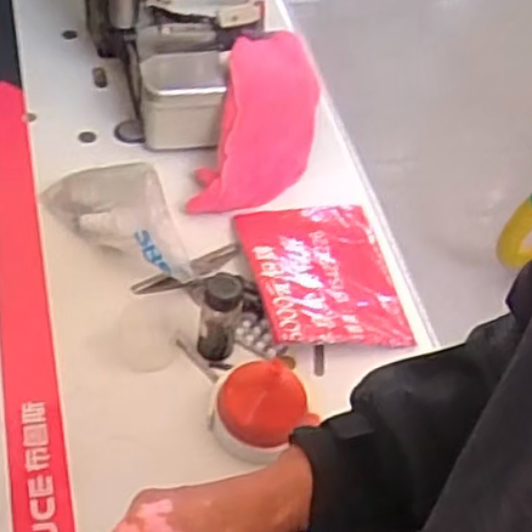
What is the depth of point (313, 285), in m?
0.983
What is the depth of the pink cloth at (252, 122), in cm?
106.5
